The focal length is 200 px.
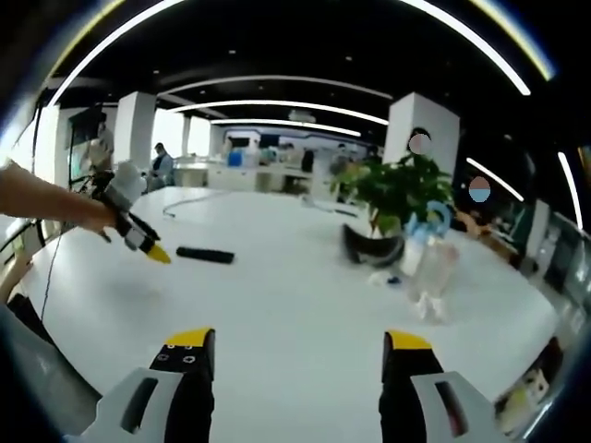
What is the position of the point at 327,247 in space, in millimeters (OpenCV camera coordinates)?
(86, 27, 552)

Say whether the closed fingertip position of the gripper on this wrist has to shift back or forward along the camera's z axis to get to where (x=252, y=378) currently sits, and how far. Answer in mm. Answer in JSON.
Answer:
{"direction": "forward", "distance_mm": 59}

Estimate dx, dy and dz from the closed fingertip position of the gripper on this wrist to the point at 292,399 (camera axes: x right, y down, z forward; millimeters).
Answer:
(-17, 128, 40)

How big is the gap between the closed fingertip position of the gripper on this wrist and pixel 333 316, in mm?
203

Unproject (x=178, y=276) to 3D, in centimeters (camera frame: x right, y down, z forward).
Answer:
(-24.0, 7.7, 33.9)

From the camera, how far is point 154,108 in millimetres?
2762

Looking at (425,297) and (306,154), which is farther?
(306,154)

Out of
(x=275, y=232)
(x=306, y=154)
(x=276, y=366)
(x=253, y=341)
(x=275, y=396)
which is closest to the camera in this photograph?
(x=275, y=396)

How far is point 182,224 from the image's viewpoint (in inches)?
22.65

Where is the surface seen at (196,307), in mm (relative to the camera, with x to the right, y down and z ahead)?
(-166, 114, 278)

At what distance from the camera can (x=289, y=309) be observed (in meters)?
0.31

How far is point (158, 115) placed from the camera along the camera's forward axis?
3.26 metres

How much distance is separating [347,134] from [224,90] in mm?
3424

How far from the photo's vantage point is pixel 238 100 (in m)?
4.03

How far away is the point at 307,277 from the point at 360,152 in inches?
211.69

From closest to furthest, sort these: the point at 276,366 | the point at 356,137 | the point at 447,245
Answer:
the point at 276,366 < the point at 447,245 < the point at 356,137

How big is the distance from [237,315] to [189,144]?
6.12 metres

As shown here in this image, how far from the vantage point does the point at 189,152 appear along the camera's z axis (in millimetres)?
4788

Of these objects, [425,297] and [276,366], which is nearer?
[276,366]

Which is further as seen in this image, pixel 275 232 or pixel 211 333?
pixel 275 232

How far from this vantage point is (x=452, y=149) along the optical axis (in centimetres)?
218.1

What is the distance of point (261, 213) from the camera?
2.538ft

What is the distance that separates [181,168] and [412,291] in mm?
3694

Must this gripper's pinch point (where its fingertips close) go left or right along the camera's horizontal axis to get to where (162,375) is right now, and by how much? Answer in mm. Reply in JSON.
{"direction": "left", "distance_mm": 65}

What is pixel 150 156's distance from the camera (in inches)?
129.86

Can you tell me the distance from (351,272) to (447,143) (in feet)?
10.73

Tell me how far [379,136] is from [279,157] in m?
2.96
